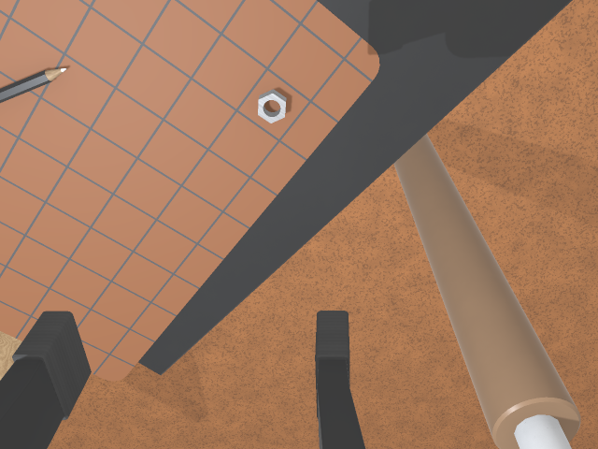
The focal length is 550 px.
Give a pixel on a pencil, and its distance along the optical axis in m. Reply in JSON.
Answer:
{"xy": [4, 94], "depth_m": 0.388}

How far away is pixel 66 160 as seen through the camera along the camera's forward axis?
0.422 metres

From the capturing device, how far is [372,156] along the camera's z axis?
16.55 inches

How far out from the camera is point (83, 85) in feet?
1.290

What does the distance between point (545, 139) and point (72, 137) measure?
3.926 ft

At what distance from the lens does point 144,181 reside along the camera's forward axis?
431mm

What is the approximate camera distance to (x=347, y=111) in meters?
0.402

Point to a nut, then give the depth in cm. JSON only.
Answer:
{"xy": [268, 114], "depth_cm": 39.6}

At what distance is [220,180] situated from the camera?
0.430 m

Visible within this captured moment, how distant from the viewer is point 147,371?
1.706 meters

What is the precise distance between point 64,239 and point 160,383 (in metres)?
1.381

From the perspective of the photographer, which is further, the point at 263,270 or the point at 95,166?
the point at 263,270

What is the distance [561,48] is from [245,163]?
1064 mm

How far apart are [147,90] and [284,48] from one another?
4.01 inches

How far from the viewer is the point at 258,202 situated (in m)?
0.440

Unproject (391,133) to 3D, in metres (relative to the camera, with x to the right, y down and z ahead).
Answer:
(0.069, -0.068, 0.411)

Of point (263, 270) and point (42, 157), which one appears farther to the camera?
point (263, 270)

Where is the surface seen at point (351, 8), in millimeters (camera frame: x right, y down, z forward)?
(35, -144, 366)
